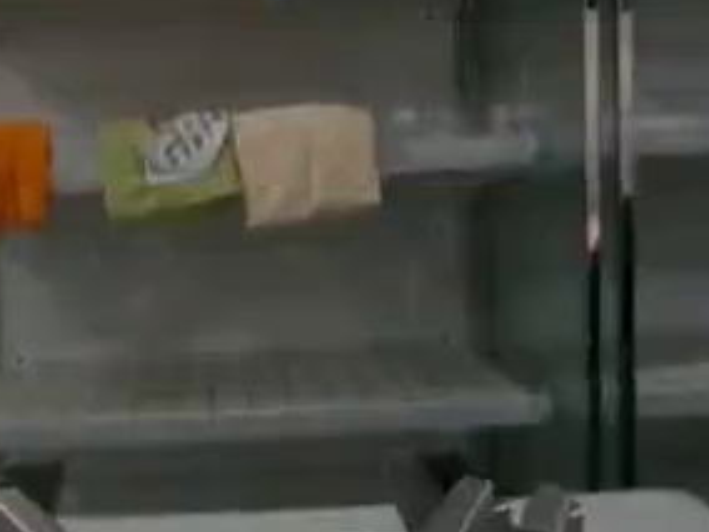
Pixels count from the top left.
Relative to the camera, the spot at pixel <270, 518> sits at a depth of 0.617 meters.
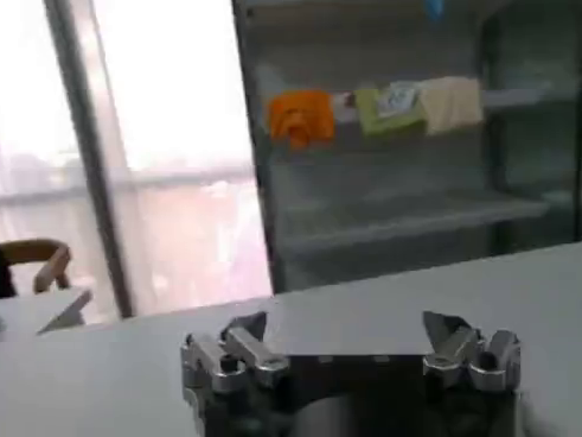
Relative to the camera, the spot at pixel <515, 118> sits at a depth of 1.339 meters.
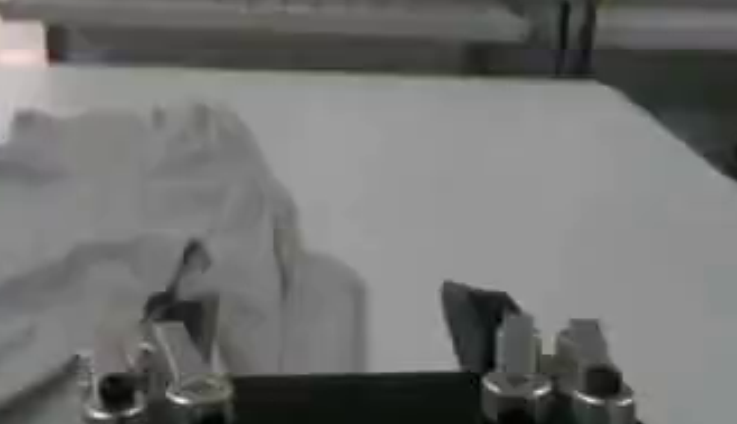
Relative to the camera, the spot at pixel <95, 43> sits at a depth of 1.526 meters.
